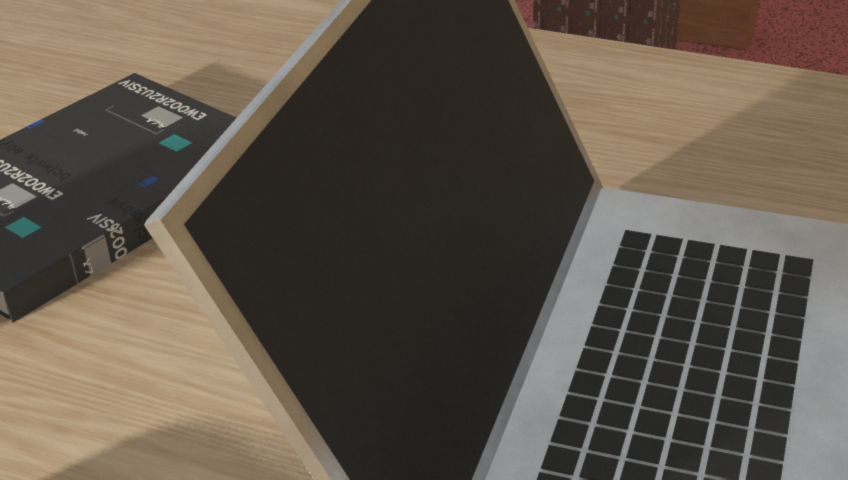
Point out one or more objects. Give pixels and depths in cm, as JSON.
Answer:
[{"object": "book", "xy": [92, 184], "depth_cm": 81.5}]

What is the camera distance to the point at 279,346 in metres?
0.494

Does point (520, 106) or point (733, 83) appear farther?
point (733, 83)

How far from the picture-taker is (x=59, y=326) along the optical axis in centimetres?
73.4

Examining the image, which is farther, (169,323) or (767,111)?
(767,111)

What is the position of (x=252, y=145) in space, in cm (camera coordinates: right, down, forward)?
(-6.9, -3.8, 50.7)

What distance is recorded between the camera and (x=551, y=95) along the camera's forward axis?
0.769m

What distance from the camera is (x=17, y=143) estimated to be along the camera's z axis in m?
0.861

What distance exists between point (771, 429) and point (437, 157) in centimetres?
21.4

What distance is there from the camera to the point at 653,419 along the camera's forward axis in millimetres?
634

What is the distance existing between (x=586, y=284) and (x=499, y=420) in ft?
0.421

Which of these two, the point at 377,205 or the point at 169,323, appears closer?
the point at 377,205

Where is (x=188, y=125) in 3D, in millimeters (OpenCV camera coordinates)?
(-163, -79, 872)

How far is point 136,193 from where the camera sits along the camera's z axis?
805 mm

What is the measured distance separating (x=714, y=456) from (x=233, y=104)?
1.568ft

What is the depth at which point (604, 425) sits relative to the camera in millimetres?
634

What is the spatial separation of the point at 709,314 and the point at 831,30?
248.5 cm

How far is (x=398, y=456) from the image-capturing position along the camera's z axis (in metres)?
0.548
